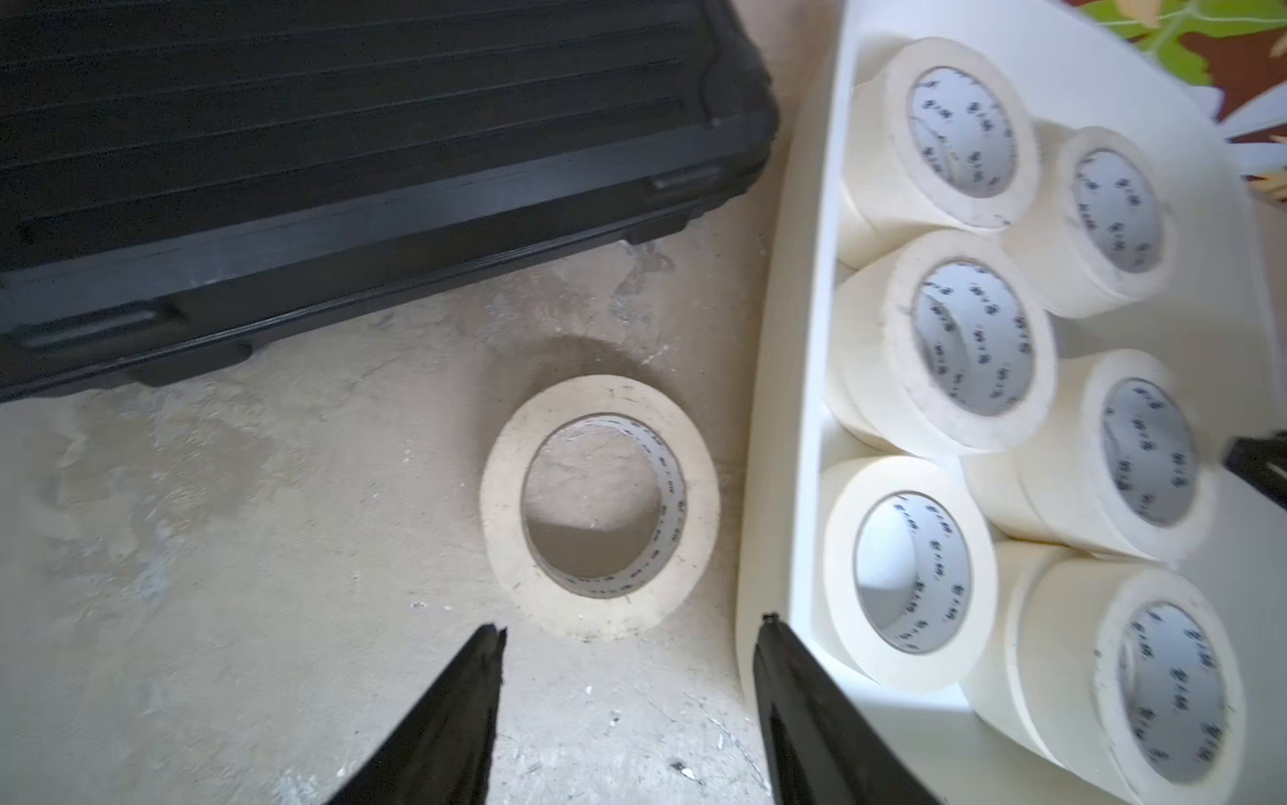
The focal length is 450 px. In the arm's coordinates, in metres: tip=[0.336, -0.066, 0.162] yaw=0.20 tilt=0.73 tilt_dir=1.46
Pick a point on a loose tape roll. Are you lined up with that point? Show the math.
Loose tape roll: at (501, 486)
Spot straight below the gripper: (563, 561)
Gap right in the picture ≈ -0.032 m
Gap up in the picture ≈ 0.035 m
Picture right, in the arm's axes = (cos(yaw), sin(yaw)) = (cos(0.20), sin(0.20)) = (0.980, 0.199)
Picture up, in the arm's axes = (-sin(yaw), cos(yaw)) = (-0.199, 0.980)
Move = gap right * picture right + gap up * picture up = -0.032 * (0.980, 0.199) + 0.035 * (-0.199, 0.980) = (-0.038, 0.028) m
Target = tip + move = (0.336, -0.066) + (-0.038, 0.028) = (0.298, -0.038) m
Distance to move = sqrt((-0.038)^2 + 0.028^2) = 0.047 m
Lined up (within 0.02 m)? 0.047 >= 0.02, so no
